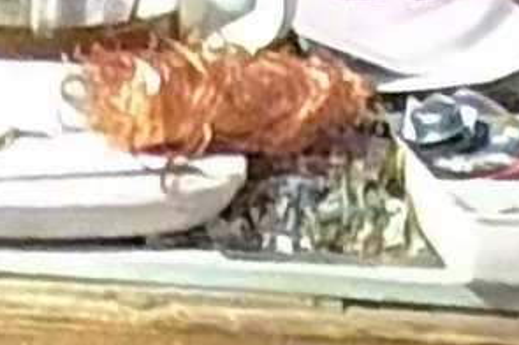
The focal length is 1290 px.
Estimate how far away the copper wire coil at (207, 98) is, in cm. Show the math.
Edges: (85, 96), (370, 101)
True size ≈ 12.0 cm
Size in the image = √((370 − 85)² + (101 − 96)²) = 285 px
Depth = focal length × true size / size in the image = 1290 × 12.0 / 285 = 54.3 cm
